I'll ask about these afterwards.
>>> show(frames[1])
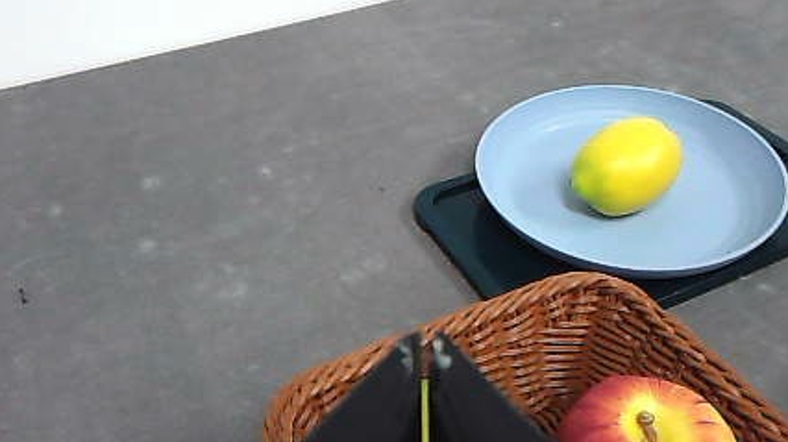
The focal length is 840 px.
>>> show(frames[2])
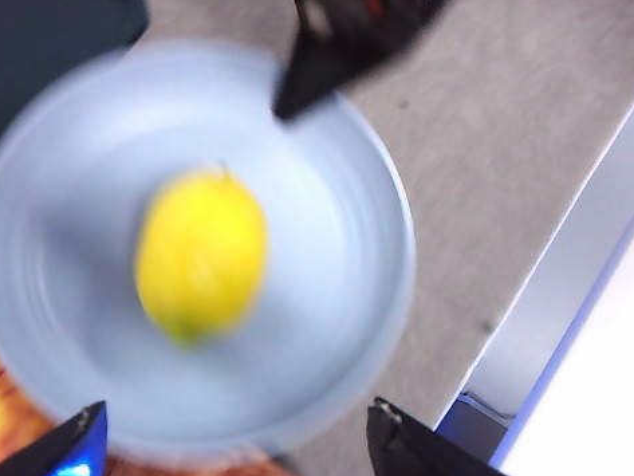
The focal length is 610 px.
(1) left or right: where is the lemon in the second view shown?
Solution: left
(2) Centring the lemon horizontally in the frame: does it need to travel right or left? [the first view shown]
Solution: left
